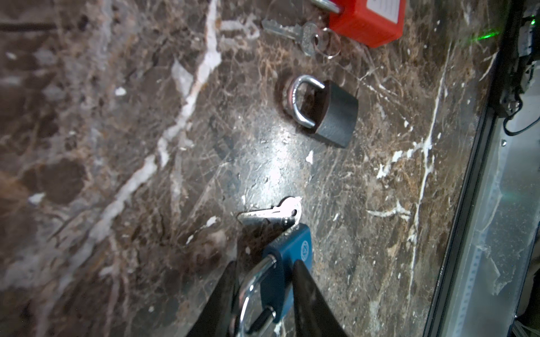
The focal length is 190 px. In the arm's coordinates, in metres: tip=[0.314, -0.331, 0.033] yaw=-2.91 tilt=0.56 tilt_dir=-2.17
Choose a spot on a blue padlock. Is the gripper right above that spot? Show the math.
Blue padlock: at (289, 250)
Spot straight below the gripper: (262, 271)
Error right in the image ≈ 0.012 m
Error up in the image ≈ 0.009 m
Image right, in the arm's axes = (cos(yaw), sin(yaw)) = (cos(-2.91), sin(-2.91)) = (-0.973, -0.230)
Image up, in the arm's axes = (-sin(yaw), cos(yaw)) = (0.230, -0.973)
Move = error right × image right + error up × image up = 0.012 × (-0.973, -0.230) + 0.009 × (0.230, -0.973) = (-0.010, -0.012) m
Target = tip + move = (0.314, -0.331) + (-0.010, -0.012) = (0.304, -0.343) m
Length of the move = √((-0.010)² + (-0.012)²) = 0.016 m
Lined up (within 0.02 m)? 0.016 < 0.02, so yes
